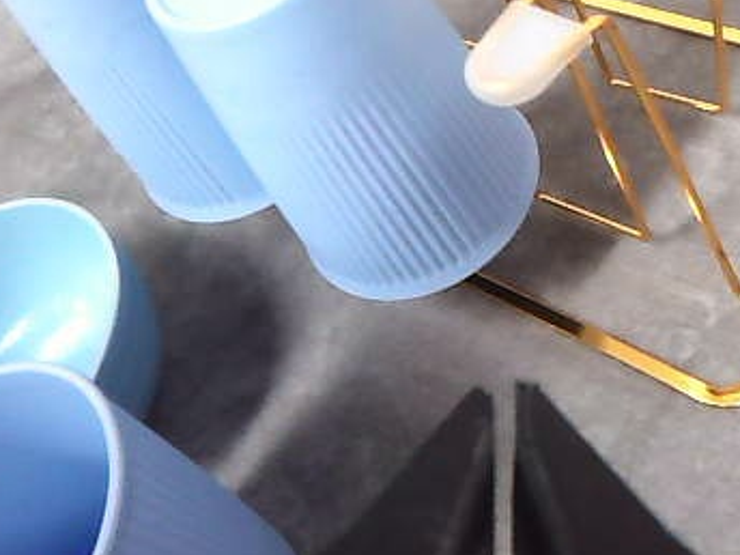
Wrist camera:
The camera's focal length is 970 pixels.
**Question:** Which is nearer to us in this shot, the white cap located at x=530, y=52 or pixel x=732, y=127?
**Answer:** The white cap located at x=530, y=52

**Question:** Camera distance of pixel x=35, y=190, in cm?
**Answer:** About 47.0 centimetres

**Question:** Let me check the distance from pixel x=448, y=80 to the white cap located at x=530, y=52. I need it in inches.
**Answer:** About 2.7 inches

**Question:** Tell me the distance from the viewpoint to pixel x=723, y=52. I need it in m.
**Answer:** About 0.320 metres

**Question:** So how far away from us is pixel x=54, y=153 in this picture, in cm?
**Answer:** About 47.7 centimetres

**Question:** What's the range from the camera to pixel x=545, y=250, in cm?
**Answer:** About 33.4 centimetres

